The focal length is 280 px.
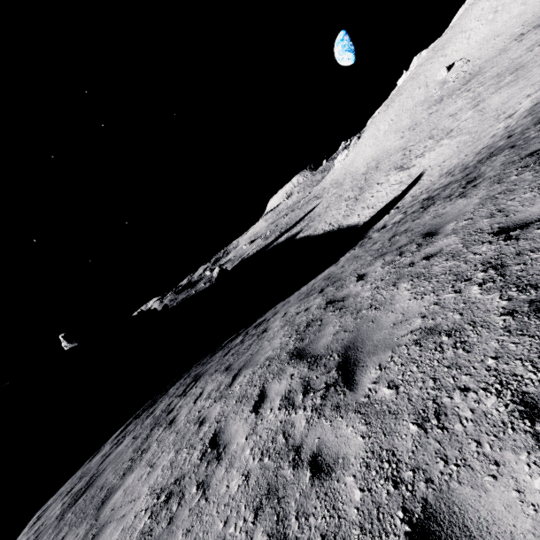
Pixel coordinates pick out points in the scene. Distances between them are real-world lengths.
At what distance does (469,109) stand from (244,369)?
40095mm

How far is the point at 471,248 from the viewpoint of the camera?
14.4 feet

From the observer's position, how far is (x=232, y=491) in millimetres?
3565

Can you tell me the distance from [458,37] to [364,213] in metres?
48.8

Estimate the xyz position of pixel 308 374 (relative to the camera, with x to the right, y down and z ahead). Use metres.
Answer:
(0.63, 1.69, 4.60)

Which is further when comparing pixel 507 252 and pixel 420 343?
pixel 507 252

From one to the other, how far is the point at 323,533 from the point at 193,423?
5.11m

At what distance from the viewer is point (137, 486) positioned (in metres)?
5.91

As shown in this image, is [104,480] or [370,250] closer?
[104,480]

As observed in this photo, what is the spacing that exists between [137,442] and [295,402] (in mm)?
7510

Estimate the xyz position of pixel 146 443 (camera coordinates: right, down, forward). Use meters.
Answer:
(-3.59, 5.05, 8.37)

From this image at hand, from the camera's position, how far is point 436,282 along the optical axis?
167 inches

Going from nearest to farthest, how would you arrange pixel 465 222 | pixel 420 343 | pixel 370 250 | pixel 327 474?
pixel 327 474, pixel 420 343, pixel 465 222, pixel 370 250

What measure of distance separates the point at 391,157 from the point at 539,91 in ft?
103

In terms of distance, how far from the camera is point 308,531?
2408 millimetres

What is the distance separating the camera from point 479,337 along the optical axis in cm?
278

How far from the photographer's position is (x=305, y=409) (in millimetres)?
3875

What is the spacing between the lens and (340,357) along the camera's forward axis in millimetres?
4361

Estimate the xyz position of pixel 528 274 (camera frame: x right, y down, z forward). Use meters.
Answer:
(2.80, 0.05, 3.05)

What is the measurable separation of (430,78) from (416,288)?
72582 millimetres

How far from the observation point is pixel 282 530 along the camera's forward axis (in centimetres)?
259

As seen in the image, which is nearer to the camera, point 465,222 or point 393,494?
point 393,494

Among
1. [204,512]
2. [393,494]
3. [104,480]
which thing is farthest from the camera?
[104,480]
